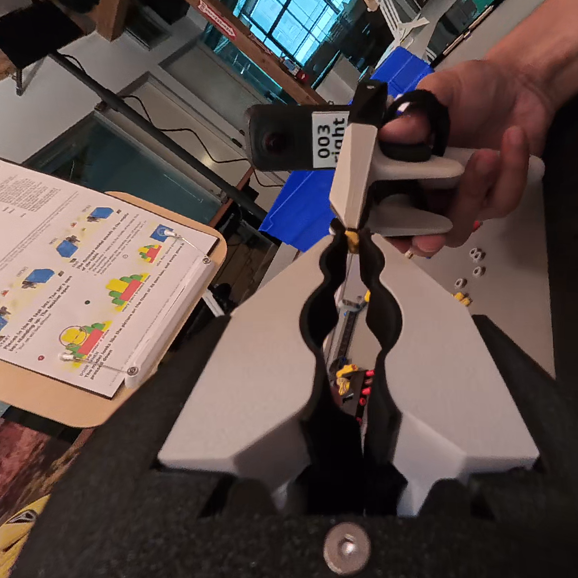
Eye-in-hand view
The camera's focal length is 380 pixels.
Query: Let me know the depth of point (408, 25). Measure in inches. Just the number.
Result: 49.4
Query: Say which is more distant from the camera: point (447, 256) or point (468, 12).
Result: point (468, 12)
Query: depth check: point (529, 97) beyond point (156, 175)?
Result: Nope.
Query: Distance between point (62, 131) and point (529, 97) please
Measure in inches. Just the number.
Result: 196.9
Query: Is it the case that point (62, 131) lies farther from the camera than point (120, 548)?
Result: Yep.
